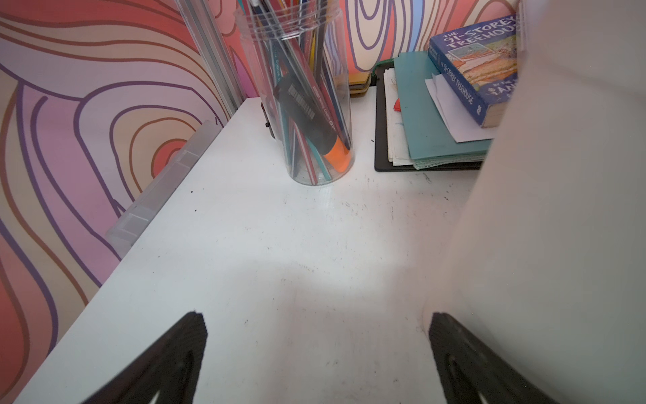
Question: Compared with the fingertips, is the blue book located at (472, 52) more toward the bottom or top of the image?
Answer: Top

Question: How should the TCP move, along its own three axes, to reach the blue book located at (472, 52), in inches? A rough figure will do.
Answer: right: 7 / up: 4 / forward: 10

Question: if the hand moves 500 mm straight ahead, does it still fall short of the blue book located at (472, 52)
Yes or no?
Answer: No

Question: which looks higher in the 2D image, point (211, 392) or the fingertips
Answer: The fingertips

